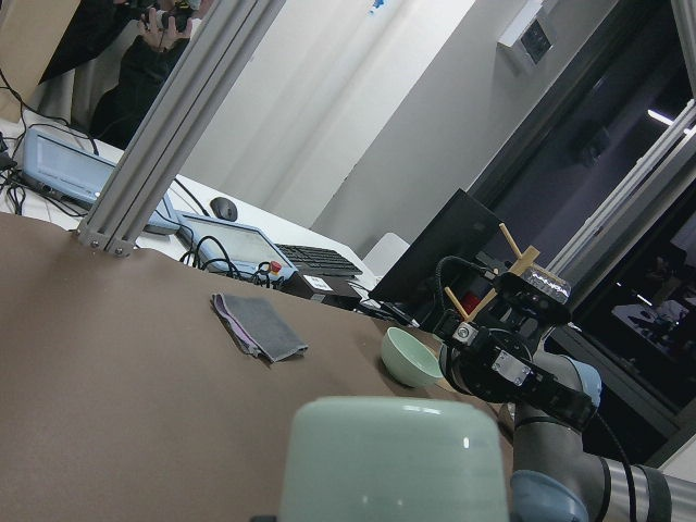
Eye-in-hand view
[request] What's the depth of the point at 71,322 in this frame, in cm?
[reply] Around 52.1cm.
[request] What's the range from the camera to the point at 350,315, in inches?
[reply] Roughly 42.0in.
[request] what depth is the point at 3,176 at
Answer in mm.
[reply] 855mm.
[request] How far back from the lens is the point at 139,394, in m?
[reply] I'd say 0.498m.
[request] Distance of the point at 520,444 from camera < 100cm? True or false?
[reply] true
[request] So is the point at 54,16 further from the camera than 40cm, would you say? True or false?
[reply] true
